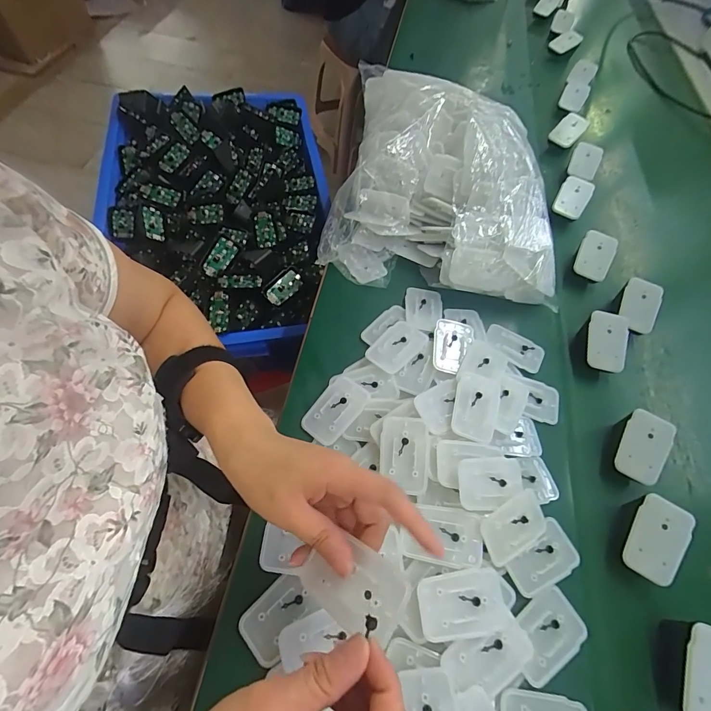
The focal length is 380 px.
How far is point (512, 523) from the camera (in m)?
0.335
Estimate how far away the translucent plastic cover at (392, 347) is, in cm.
43.3
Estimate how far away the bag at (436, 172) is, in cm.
50.6
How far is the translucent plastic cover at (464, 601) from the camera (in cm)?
30.4
